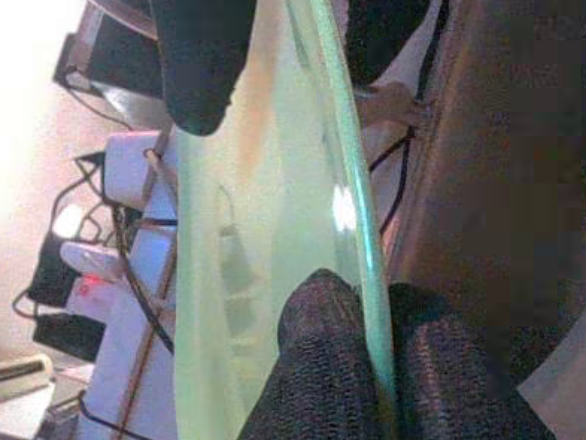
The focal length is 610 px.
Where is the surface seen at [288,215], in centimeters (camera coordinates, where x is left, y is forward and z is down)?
(0.1, 15.7, -0.1)

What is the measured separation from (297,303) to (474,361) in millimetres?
26

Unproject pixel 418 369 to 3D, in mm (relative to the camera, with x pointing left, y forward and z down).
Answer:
(-15, 69, 18)

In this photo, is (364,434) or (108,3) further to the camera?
(108,3)

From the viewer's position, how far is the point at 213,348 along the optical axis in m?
0.210

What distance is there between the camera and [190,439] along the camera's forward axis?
0.747 ft

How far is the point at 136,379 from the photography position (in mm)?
577

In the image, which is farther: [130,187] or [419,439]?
[130,187]

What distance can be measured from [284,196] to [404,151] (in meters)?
0.463

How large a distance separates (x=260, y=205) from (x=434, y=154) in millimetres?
385

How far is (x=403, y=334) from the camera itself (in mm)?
75

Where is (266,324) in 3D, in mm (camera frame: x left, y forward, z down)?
(7, 172, 30)

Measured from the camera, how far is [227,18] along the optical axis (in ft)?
0.465

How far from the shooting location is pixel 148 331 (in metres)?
0.579

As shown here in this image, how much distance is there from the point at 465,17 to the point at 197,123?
464mm

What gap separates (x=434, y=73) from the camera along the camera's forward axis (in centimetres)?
60.4

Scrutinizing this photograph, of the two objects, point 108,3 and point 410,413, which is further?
point 108,3

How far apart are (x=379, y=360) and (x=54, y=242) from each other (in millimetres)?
628

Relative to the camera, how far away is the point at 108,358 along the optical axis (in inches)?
22.72

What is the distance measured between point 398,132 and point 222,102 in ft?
1.514

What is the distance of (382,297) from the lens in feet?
0.256
